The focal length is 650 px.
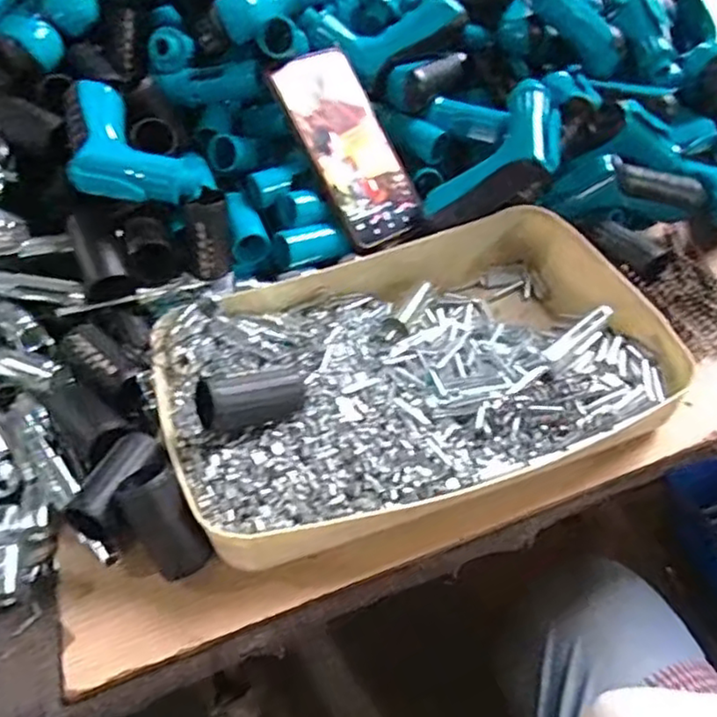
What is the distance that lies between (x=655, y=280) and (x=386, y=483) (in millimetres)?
291

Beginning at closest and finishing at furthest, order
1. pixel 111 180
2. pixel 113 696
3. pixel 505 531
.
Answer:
pixel 113 696 < pixel 505 531 < pixel 111 180

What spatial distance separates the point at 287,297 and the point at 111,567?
9.09 inches

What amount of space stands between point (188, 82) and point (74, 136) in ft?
0.39

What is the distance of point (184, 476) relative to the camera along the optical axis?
38.5 centimetres

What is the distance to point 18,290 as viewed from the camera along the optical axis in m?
0.47

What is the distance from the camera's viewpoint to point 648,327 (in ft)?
1.47

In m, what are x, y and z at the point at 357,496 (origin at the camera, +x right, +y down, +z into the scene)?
(-0.001, 0.081, 0.377)

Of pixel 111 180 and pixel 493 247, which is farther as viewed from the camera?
pixel 493 247

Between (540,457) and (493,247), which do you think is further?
(493,247)

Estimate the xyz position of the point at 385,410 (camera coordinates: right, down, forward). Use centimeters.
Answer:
(1.7, 3.4, 42.2)

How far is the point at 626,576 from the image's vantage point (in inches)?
22.04

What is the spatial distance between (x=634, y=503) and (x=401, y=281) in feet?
1.36

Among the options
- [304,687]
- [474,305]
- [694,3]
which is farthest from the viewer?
[304,687]

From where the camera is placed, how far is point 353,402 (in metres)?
0.43

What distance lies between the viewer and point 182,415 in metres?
0.43

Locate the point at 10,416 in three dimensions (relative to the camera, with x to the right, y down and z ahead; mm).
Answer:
(-248, 42, 462)

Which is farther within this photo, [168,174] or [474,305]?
[474,305]

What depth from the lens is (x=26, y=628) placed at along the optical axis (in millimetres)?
375

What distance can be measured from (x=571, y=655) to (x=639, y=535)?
0.953 feet

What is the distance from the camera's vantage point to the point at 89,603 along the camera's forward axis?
1.253 feet

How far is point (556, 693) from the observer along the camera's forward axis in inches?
18.78

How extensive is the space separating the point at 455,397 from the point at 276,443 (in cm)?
11.9
